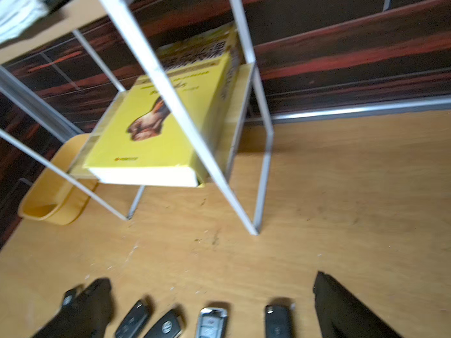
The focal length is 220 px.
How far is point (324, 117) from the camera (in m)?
0.43
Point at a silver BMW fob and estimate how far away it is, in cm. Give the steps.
Pixel: (213, 316)
Opposite edges: (196, 331), (223, 337)
Span in pixels = √((223 - 196)² + (337 - 331)²) = 28 px
Real span ≈ 3.8 cm
Distance = focal length · real span / span in pixels = 220 · 3.8 / 28 = 29.9 cm
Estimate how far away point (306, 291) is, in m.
0.29
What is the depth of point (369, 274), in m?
0.27
